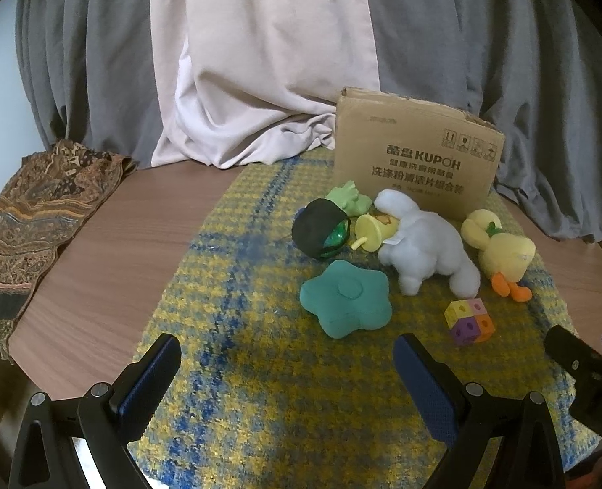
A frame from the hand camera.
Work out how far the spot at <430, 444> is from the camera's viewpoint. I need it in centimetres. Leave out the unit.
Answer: 12.9
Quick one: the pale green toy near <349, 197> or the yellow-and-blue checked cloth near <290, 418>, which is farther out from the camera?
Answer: pale green toy
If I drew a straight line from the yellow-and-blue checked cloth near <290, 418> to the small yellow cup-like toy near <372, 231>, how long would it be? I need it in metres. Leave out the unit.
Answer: 0.200
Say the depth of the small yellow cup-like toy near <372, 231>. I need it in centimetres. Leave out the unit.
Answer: 27.3
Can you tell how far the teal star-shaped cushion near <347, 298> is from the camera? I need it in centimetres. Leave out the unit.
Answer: 21.1
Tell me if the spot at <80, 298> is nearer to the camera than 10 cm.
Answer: nope
